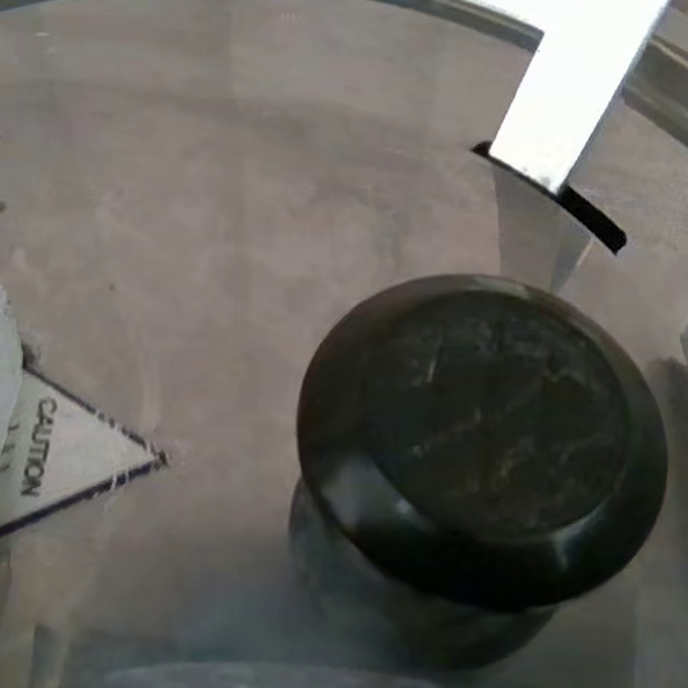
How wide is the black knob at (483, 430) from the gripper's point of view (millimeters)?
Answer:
44 millimeters.
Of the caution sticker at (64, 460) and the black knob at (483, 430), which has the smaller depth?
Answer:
The black knob.
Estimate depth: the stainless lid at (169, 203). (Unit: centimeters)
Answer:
14.7 centimeters.
